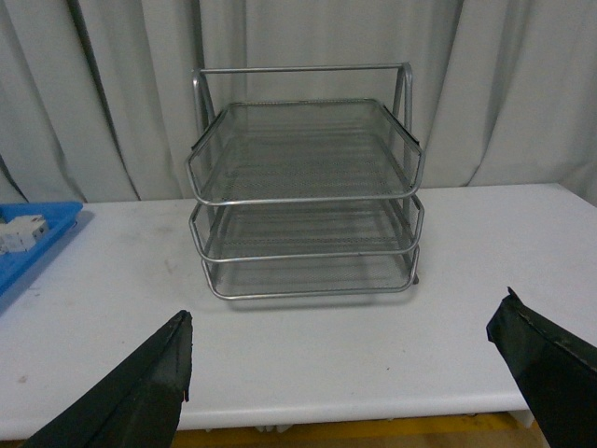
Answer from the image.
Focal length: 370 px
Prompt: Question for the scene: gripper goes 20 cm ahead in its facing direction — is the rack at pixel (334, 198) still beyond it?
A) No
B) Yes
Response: B

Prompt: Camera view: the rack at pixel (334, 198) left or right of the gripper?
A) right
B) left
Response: A

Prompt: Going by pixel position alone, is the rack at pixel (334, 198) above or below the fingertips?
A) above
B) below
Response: A

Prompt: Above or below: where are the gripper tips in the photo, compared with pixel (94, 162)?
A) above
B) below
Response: B

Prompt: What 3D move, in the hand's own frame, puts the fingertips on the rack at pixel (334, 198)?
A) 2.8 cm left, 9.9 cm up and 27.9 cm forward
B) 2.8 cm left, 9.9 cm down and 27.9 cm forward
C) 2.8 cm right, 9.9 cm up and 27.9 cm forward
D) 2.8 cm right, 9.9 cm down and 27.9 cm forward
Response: D

